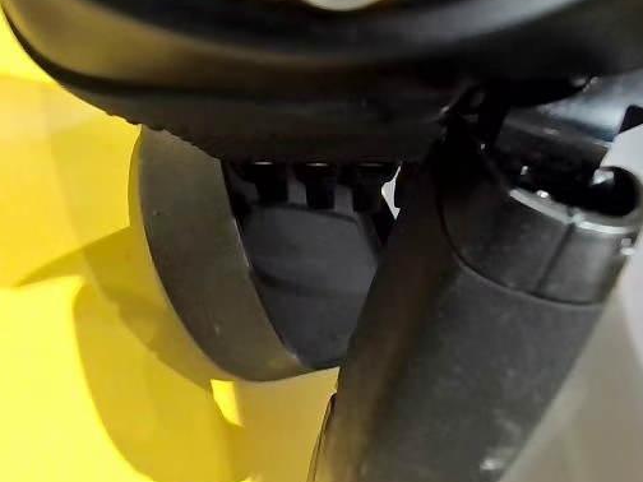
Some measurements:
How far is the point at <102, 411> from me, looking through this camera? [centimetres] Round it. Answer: 10
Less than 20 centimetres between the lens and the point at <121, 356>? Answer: Yes.
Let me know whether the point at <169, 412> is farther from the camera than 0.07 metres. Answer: Yes.
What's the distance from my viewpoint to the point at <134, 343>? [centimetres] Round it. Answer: 11
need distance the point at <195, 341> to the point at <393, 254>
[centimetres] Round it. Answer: 8
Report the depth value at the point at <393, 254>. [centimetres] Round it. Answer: 7
